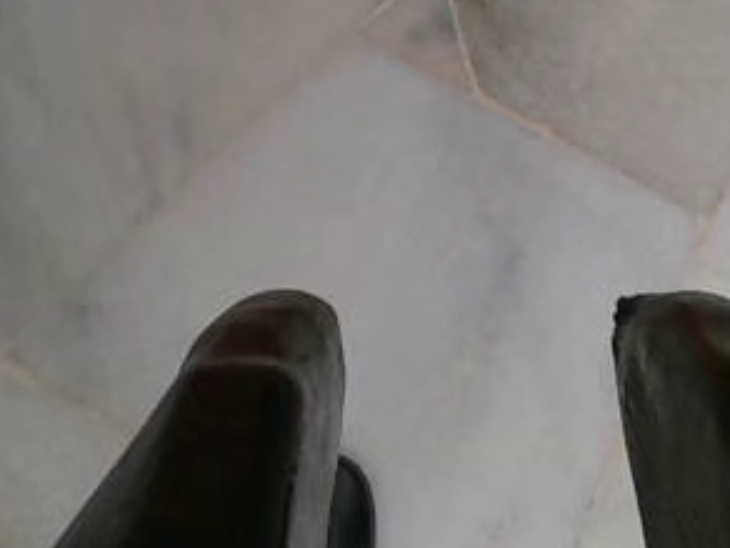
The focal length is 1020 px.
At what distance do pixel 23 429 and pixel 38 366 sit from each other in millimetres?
41

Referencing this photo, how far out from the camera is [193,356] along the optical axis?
8.2 cm

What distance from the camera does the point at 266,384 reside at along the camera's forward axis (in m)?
0.075

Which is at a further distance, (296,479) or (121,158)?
(121,158)

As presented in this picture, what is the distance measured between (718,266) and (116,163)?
0.403 m

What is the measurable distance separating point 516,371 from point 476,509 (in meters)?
0.092

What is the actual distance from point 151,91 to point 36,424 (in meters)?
0.227

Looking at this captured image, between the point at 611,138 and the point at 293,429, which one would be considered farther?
the point at 611,138

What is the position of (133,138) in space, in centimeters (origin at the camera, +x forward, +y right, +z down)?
(66.7, -15.2, -8.9)

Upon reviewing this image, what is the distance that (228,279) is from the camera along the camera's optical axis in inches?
25.96

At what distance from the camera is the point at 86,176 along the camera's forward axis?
66.7 cm

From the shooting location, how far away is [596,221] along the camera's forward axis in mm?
653

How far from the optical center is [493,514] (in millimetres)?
647

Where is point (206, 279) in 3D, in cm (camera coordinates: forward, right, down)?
(66.0, -10.3, 0.3)

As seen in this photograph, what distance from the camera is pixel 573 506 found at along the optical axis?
25.38 inches

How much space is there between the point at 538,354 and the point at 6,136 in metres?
0.376

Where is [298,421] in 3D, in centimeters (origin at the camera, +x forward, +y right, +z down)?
(7.2, -0.5, 1.0)

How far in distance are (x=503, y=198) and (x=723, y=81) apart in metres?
0.170

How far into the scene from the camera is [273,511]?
6.4 cm

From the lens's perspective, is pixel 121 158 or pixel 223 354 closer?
pixel 223 354

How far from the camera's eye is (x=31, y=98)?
672 mm
